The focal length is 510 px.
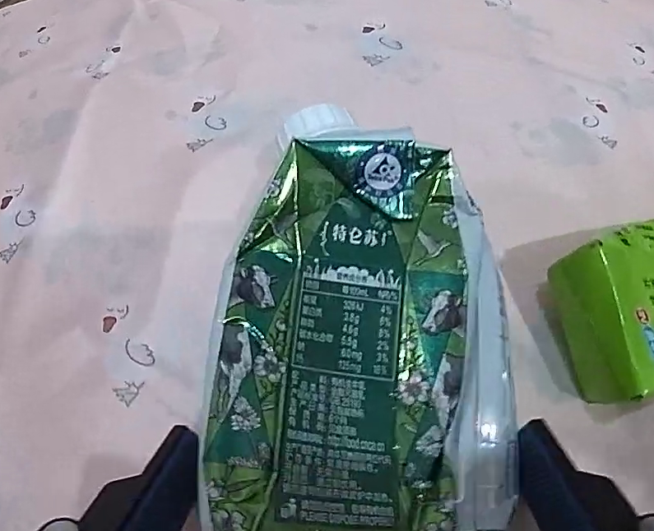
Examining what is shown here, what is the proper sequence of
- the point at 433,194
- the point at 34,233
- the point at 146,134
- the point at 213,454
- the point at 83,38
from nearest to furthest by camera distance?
the point at 213,454, the point at 433,194, the point at 34,233, the point at 146,134, the point at 83,38

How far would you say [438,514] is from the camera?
0.10 m

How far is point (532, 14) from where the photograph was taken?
240 mm

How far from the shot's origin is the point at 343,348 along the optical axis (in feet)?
0.38

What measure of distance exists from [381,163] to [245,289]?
0.156 ft

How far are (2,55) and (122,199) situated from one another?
18.8 centimetres

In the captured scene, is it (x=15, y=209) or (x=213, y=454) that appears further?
(x=15, y=209)

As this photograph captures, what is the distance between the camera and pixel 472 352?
11.6cm

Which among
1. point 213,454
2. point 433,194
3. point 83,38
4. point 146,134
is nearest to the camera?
point 213,454

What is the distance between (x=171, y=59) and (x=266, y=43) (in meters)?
0.05

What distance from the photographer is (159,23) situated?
243 mm

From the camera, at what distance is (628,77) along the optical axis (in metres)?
0.21

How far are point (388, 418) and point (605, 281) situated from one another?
0.06 metres

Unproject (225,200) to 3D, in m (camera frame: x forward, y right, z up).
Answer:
(0.165, -0.034, 0.022)

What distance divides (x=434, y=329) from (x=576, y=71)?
0.17 meters

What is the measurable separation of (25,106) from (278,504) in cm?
22.1

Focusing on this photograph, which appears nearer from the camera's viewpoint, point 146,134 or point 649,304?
point 649,304

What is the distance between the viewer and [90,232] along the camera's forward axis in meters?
0.16

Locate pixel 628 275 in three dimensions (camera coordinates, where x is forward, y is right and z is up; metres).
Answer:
(0.116, 0.079, -0.002)

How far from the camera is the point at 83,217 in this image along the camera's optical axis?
16.4 centimetres

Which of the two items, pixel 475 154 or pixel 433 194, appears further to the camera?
pixel 475 154

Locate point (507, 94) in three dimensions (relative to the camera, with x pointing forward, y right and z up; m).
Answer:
(0.197, 0.076, 0.074)

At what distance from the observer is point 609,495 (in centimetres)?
7.6
